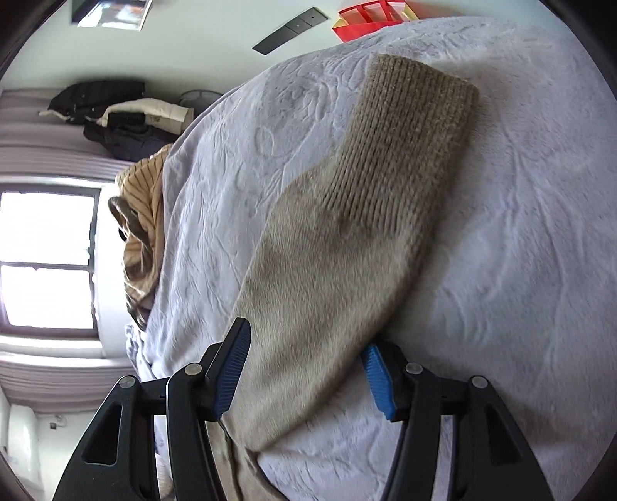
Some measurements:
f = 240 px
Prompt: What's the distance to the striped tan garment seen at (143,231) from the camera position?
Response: ~15.1 in

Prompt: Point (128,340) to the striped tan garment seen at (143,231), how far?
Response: ~49.8 in

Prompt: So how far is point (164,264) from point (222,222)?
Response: ~7.9 in

